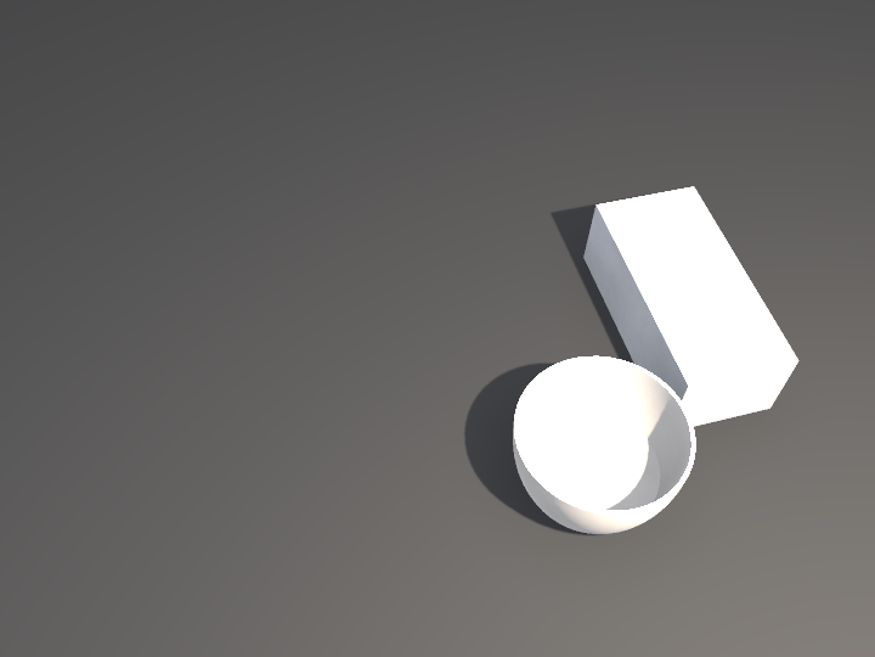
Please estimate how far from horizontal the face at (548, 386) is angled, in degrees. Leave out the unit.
84
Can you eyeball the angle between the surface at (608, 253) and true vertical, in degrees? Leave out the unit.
0
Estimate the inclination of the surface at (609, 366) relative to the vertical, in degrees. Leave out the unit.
4
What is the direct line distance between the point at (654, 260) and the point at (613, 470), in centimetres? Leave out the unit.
13.4
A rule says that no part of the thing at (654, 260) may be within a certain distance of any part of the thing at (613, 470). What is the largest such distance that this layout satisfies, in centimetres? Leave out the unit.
0.7
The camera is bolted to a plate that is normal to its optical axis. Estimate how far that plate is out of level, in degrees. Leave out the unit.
36
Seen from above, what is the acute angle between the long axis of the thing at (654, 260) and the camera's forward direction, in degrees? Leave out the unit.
18
